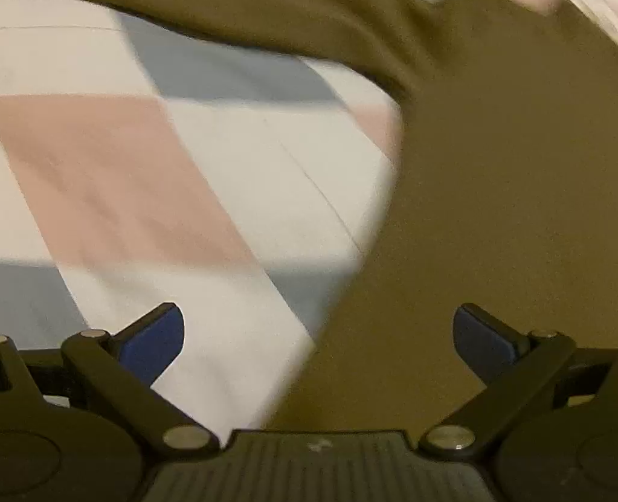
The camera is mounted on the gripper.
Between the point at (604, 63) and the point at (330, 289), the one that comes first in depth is the point at (330, 289).
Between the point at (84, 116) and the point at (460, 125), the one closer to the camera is the point at (84, 116).
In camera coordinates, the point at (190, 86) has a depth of 30.4 centimetres.
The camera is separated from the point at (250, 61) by 32.2 centimetres.
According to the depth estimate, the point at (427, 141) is 33.3 centimetres from the camera.
